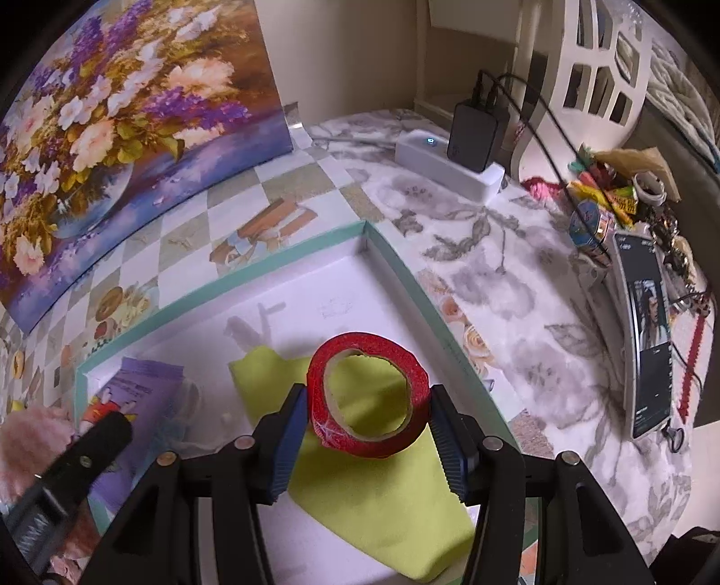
The vector from the white power strip located at 421,151 to the red tape roll located at 336,435 has a length of 11 inches.
The estimated width of the red tape roll located at 336,435 is 2 inches.
Between the red tape roll located at 336,435 and the white power strip located at 421,151, the one closer to the camera is the red tape roll.
